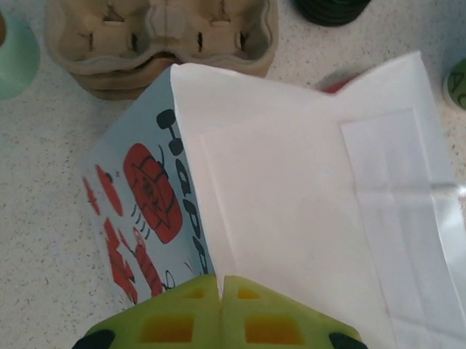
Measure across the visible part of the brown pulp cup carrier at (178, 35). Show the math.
Actual size ≈ 21.2 cm
Edge pixels: (45, 34), (277, 36)
Size in pixels = sqrt((277 - 45)^2 + (36 - 34)^2) = 232 px
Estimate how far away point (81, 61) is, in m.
0.307
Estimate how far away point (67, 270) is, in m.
0.403
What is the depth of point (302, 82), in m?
0.409
